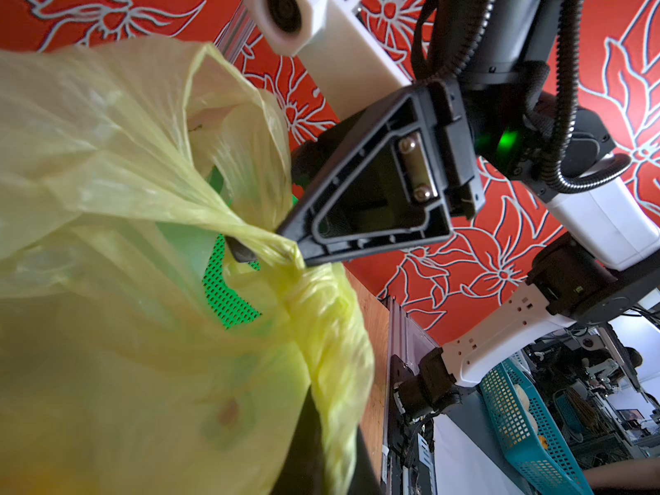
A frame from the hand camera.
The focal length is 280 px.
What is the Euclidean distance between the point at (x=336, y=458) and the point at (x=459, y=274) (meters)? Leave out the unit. 0.759
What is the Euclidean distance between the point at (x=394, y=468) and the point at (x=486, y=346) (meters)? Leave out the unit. 0.236
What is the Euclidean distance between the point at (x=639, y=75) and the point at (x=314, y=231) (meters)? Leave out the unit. 0.752
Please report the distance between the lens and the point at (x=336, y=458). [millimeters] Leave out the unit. 64
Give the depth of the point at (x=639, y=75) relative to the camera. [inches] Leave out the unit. 19.5
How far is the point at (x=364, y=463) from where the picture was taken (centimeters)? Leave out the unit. 6.4
